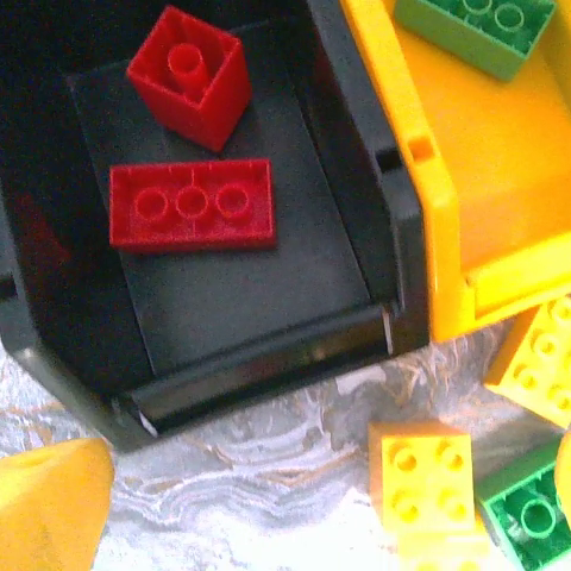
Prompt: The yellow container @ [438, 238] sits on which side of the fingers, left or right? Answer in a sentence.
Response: In the photo, the yellow container @ [438, 238] is found to the right of the gripper.

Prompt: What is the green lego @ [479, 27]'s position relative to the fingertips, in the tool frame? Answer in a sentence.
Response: To touch the green lego @ [479, 27], the robot must shift its gripper 0.067 m right, 0.087 m up and 0.171 m forward.

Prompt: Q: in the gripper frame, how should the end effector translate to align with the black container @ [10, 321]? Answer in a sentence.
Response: The horizontal and vertical correction to target the black container @ [10, 321] is 0.086 m left and 0.009 m up.

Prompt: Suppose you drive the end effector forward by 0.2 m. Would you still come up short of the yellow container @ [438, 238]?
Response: no

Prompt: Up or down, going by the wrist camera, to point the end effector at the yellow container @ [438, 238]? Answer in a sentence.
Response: From the wrist cam's viewpoint, getting the tool on the yellow container @ [438, 238] means going up.

